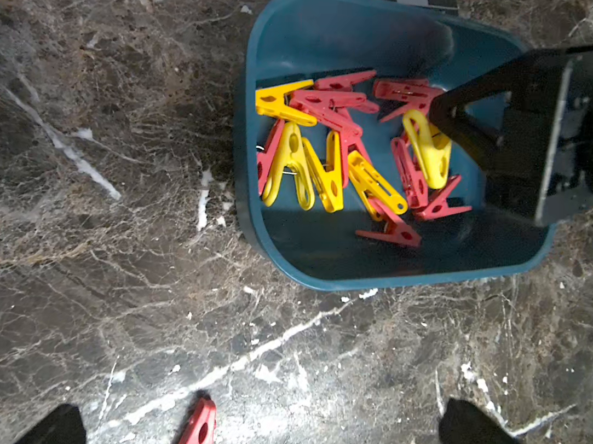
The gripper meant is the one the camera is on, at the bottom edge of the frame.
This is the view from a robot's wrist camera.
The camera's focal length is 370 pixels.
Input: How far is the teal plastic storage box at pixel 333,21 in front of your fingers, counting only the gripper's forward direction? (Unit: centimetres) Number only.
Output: 20.2
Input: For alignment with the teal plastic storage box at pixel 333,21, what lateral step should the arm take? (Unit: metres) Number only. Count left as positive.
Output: -0.049
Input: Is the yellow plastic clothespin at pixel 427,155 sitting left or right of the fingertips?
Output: right
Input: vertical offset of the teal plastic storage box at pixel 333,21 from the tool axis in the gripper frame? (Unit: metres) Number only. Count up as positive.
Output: 0.082
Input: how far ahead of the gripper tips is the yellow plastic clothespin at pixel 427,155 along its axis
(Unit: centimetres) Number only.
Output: 17.1
